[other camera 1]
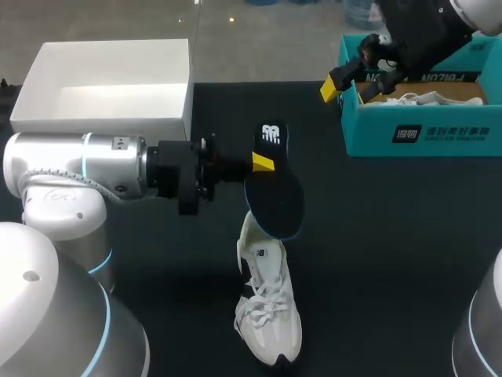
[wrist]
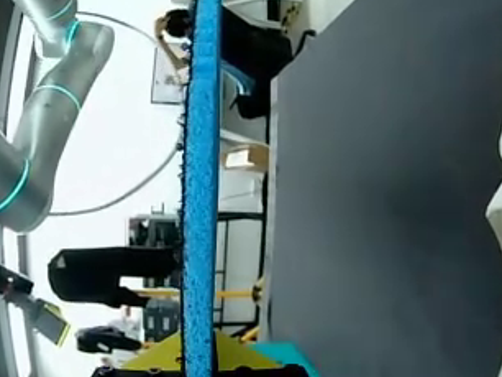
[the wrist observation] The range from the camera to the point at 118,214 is 3.11 metres.
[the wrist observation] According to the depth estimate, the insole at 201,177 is 0.06 metres from the camera.
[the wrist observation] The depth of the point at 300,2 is 2.77 metres.
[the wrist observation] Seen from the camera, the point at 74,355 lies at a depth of 3.05 metres.
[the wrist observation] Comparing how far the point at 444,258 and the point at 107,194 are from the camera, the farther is the point at 107,194.
